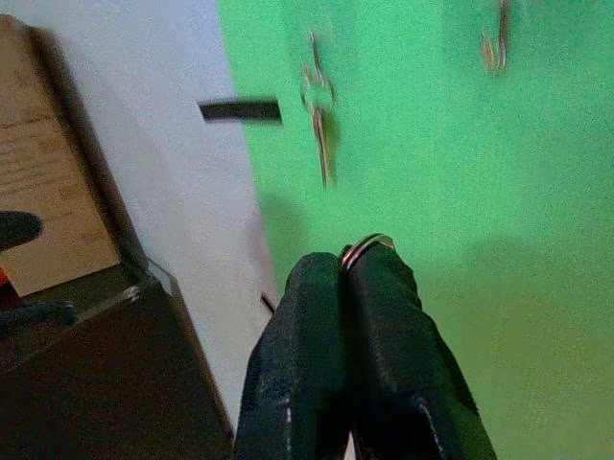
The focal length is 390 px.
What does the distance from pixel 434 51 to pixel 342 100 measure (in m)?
0.05

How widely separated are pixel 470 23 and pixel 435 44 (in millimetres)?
14

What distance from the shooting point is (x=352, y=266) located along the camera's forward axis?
0.09 meters

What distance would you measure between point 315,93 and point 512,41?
0.303 ft

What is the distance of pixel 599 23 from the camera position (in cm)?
11.5

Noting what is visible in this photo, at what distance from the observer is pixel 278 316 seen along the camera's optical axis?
72 mm

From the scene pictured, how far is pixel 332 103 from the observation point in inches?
7.57

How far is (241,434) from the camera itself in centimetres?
5.8

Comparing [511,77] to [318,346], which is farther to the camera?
[511,77]

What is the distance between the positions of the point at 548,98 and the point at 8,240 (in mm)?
266

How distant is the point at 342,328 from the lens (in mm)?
69

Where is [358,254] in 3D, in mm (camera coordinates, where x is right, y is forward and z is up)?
(12, 91, -7)

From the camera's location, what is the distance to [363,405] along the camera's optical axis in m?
0.06

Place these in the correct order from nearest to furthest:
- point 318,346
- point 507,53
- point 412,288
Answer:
point 318,346, point 412,288, point 507,53

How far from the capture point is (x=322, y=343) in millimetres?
63

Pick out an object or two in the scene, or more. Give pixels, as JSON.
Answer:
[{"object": "thin metal key ring", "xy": [369, 243]}]

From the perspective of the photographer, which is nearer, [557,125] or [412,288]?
[412,288]

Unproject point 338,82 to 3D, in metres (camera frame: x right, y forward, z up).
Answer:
(0.015, 0.184, 0.068)
